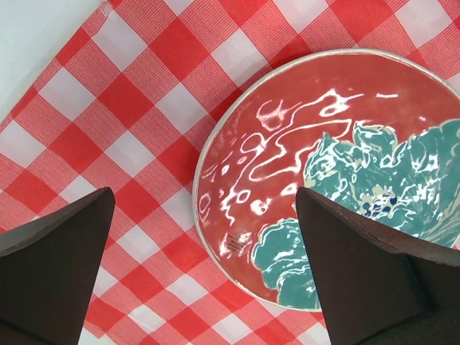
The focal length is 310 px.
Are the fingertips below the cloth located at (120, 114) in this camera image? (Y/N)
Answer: Y.
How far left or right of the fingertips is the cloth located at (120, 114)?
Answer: 6.4cm to the left.
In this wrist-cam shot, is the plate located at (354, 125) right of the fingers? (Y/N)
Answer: Y.
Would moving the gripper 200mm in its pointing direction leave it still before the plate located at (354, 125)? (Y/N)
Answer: N.
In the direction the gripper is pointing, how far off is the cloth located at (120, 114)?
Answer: About 9.6cm.
